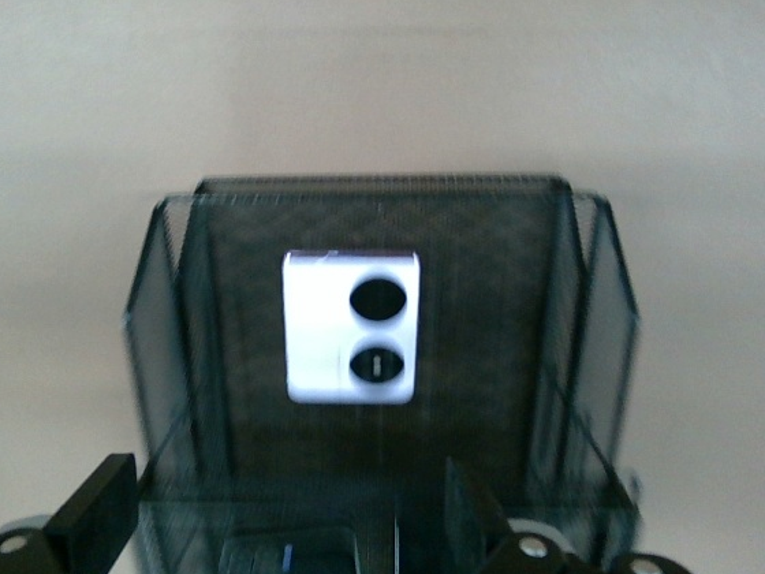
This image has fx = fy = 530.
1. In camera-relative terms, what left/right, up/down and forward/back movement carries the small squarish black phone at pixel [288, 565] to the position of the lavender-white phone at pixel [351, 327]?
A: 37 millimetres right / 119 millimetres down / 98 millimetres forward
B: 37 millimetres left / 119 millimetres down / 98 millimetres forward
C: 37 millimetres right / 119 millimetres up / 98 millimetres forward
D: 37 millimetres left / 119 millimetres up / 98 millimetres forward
C
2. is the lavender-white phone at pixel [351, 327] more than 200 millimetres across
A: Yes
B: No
B
